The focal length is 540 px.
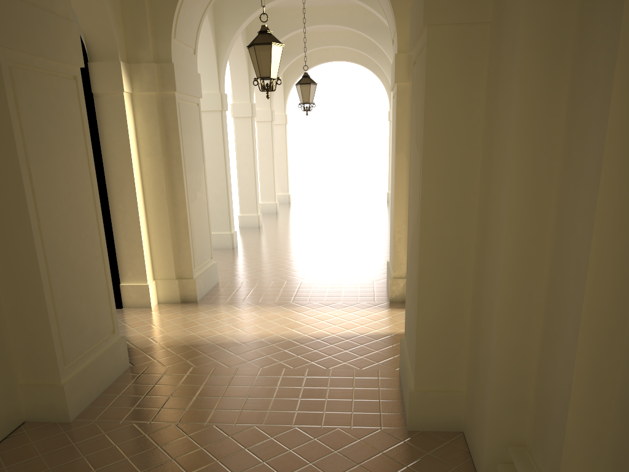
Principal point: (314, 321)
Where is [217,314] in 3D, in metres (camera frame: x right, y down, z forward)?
(-1.65, -0.12, 9.10)

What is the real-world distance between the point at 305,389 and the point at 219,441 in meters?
1.37

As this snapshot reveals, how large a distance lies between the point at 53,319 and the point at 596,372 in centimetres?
486

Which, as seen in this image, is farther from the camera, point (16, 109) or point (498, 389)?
point (16, 109)

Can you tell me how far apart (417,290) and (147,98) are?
6.31 m

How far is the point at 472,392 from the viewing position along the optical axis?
15.8 feet

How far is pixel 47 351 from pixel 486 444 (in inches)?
169

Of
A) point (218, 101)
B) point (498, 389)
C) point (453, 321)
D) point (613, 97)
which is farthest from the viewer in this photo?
point (218, 101)

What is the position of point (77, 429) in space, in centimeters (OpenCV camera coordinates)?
(-242, 110, 550)

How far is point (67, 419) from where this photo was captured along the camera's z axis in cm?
564

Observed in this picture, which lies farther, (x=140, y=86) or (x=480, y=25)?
(x=140, y=86)

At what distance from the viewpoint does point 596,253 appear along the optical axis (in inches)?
116

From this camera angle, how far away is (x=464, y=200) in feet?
15.2

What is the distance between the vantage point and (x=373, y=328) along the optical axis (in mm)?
8240

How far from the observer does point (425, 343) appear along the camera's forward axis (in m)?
5.07

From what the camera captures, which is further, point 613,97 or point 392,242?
point 392,242

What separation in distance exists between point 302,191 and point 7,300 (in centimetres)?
2770

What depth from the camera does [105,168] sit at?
892cm

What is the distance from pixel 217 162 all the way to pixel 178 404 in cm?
975

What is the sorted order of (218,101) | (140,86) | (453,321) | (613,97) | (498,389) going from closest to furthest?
(613,97) < (498,389) < (453,321) < (140,86) < (218,101)

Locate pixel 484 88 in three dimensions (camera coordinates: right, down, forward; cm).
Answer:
(137, -188, 433)

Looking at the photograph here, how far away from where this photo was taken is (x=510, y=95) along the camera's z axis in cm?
358

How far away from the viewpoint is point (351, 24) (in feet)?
53.6
